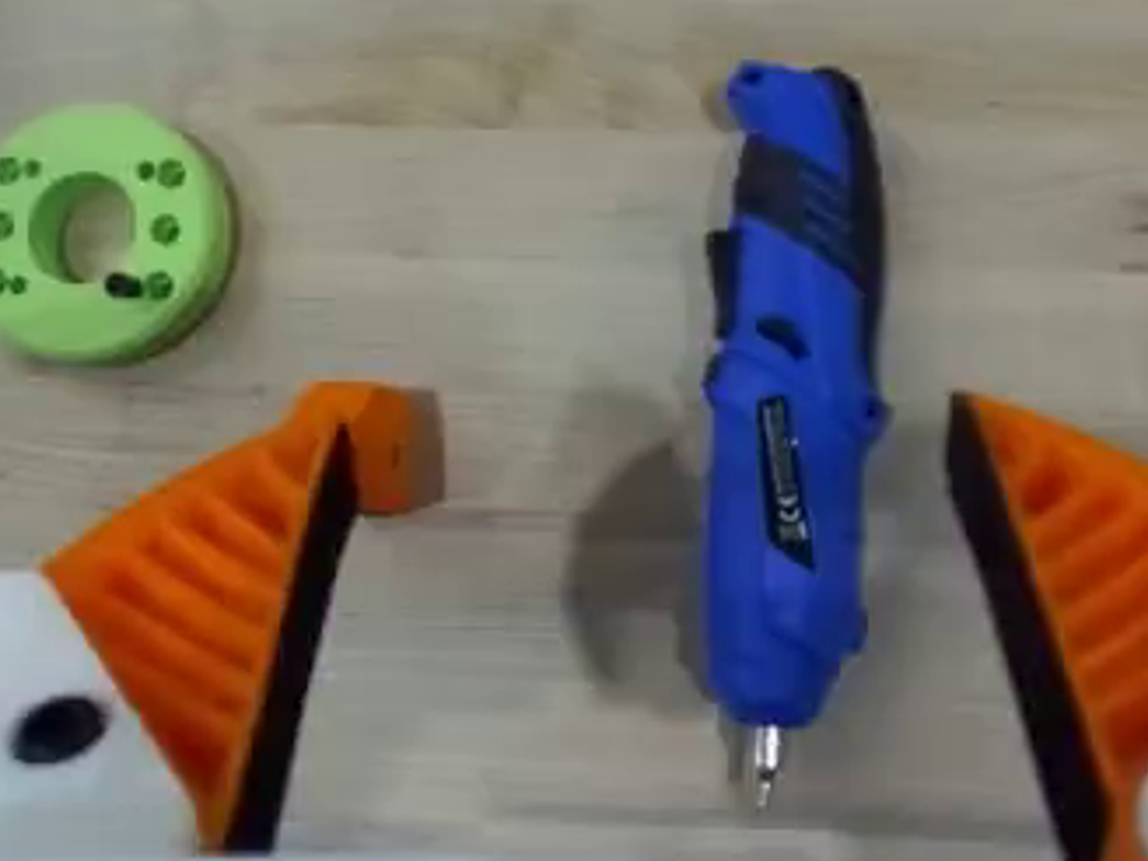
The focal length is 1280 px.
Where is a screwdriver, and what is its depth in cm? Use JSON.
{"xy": [799, 250], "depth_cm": 38.6}
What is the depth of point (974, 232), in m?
0.421
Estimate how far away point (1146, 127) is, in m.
0.421
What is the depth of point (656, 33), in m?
0.438
